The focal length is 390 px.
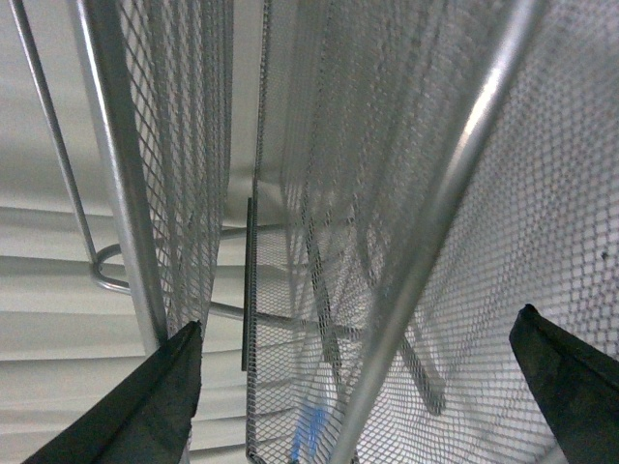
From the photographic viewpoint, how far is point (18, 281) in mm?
434

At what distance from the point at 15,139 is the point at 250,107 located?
224 mm

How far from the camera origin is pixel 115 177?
2.75 inches

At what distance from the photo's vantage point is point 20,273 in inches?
16.93

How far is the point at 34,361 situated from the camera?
53.4 cm

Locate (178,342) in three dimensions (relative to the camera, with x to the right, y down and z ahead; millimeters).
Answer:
(-29, 24, 85)

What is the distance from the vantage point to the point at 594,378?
0.242ft

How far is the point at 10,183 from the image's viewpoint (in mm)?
377

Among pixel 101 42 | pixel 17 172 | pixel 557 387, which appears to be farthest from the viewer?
pixel 17 172

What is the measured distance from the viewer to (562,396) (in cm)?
8.3

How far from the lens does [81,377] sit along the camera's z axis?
56.6 cm

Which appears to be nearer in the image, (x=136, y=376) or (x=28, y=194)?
(x=136, y=376)

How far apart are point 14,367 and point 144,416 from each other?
0.619m

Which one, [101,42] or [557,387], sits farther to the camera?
[557,387]

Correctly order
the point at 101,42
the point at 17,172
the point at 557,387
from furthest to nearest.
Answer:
the point at 17,172 → the point at 557,387 → the point at 101,42

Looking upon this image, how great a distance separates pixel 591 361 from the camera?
0.076m

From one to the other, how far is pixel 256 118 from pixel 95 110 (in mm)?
346

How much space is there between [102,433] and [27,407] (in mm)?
696

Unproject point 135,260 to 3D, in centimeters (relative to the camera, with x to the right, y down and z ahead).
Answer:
(-3.7, 0.5, 8.1)

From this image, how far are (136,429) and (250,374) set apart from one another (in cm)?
16.3

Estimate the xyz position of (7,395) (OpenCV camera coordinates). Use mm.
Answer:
(-443, 233, 558)
